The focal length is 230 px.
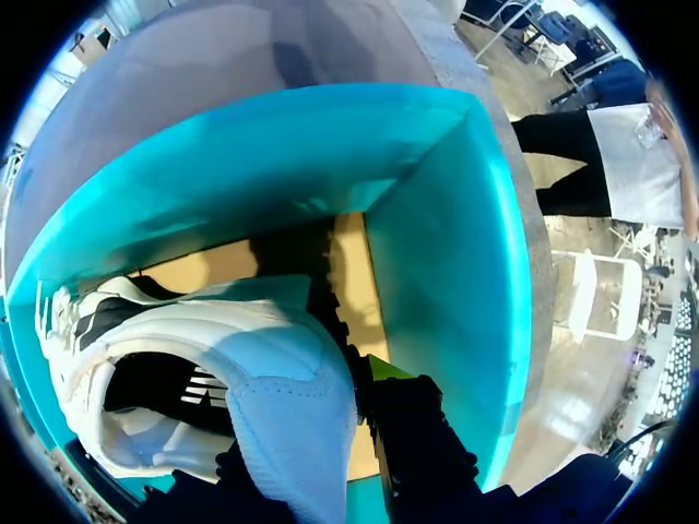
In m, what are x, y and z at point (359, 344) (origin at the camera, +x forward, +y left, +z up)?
(0.183, -0.010, -0.063)

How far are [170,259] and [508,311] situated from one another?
0.23 metres

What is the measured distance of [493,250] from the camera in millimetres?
63

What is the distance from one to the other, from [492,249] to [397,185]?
6.9 centimetres

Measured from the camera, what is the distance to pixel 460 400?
0.306ft

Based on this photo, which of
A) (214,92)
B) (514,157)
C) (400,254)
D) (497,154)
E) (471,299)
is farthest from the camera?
(514,157)

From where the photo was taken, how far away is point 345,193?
0.411 ft

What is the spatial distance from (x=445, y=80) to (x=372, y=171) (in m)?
0.24

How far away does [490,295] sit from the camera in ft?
0.22

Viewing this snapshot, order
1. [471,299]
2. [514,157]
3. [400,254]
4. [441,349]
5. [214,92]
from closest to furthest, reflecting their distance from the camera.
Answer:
[471,299] → [441,349] → [400,254] → [214,92] → [514,157]

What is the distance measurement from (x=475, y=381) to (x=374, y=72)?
28.3cm

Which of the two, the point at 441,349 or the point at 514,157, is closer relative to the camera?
the point at 441,349

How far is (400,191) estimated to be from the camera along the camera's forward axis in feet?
0.38

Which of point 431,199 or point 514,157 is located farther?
point 514,157

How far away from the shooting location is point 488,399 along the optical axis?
2.84 inches

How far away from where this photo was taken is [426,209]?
0.314 feet

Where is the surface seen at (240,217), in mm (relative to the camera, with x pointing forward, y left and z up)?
(118, 60, 28)

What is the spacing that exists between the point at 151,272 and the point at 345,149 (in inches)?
7.87

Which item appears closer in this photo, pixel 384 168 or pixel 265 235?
pixel 384 168

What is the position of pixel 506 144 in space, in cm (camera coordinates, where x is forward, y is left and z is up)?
(21.4, -20.4, 15.8)

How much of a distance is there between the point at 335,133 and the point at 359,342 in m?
0.16

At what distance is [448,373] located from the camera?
103 mm

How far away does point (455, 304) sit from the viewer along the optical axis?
0.09m
